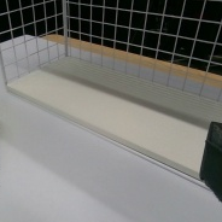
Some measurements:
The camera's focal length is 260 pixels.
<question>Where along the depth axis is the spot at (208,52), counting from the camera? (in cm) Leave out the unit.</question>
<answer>48.3</answer>
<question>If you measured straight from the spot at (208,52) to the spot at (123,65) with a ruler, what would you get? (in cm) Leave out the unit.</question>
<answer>14.4</answer>
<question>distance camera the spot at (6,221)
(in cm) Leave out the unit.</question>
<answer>22.6</answer>
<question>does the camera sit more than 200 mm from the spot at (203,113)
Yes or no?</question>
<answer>yes</answer>
